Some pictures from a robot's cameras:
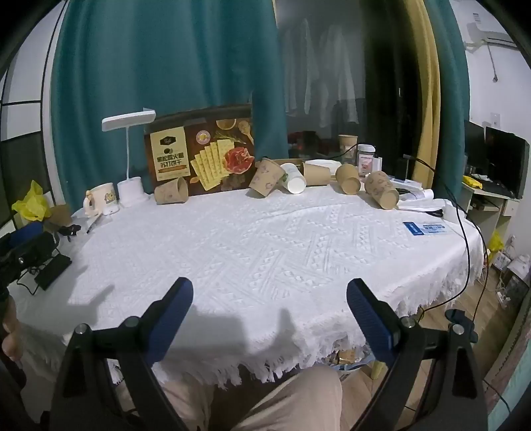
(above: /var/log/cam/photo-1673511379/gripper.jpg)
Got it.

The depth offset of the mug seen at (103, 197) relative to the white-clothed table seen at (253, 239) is 14.0 centimetres.
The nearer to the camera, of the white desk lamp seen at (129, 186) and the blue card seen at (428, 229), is the blue card.
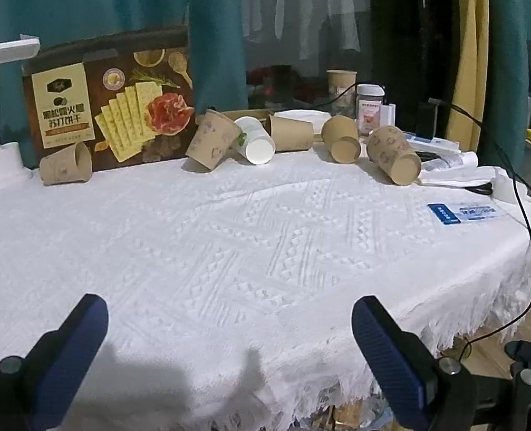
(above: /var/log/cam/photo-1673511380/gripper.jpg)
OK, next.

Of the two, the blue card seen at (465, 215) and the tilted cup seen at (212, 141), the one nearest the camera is the blue card.
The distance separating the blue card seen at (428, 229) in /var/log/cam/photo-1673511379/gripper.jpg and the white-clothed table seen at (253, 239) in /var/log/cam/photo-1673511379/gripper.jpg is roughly 37.0 centimetres.
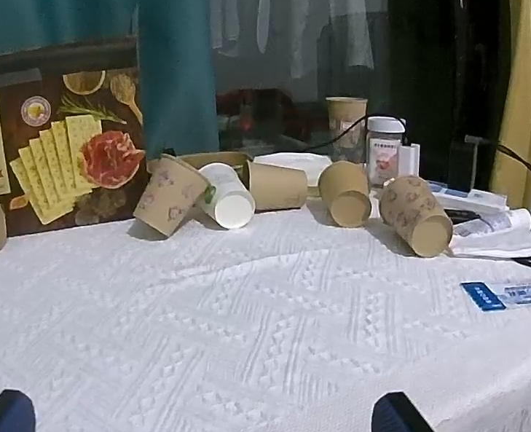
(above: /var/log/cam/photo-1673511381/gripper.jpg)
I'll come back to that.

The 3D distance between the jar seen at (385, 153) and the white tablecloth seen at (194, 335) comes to 50.1 centimetres.
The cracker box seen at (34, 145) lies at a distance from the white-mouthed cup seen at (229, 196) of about 27.7 centimetres.
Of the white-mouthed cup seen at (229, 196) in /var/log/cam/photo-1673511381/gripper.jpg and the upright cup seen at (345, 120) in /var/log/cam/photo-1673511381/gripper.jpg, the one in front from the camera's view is the white-mouthed cup.
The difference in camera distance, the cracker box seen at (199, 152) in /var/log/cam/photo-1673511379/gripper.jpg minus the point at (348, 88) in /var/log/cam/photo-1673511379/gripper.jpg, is -60.3 centimetres.
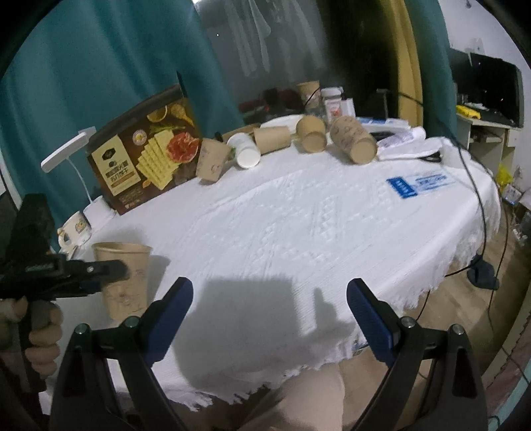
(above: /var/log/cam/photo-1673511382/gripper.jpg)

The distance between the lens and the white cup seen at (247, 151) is 43.1 centimetres.
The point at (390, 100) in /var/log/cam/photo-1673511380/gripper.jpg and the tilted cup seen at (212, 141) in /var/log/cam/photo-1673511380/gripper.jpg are 99.4 centimetres apart.
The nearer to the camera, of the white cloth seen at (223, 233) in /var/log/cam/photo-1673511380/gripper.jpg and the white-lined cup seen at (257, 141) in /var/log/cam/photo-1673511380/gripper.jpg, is the white cloth.
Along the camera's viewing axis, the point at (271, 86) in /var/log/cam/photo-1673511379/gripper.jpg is 55.8 centimetres out.
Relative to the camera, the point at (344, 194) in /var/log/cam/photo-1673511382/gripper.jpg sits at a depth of 27.8 centimetres.
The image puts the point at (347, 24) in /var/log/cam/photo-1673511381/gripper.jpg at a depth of 141.5 centimetres.
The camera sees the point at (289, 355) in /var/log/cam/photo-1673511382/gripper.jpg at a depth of 14.6 centimetres.
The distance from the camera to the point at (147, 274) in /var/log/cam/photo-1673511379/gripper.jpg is 27.6 centimetres.
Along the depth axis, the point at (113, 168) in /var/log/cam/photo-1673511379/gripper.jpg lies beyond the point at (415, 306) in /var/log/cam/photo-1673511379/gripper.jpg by 31.4 centimetres.
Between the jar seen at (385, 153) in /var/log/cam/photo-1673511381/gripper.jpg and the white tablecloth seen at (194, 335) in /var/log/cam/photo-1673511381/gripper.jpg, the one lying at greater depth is the jar.
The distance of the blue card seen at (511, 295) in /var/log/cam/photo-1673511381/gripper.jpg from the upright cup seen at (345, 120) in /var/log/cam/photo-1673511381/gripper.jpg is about 45.6 centimetres.
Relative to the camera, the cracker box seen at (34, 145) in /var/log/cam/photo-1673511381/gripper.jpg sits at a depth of 55.0 centimetres.
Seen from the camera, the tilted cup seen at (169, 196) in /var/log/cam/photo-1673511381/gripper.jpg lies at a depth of 53.1 centimetres.
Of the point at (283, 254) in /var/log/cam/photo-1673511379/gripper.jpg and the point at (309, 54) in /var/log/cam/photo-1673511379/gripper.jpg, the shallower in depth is the point at (283, 254) in /var/log/cam/photo-1673511379/gripper.jpg.
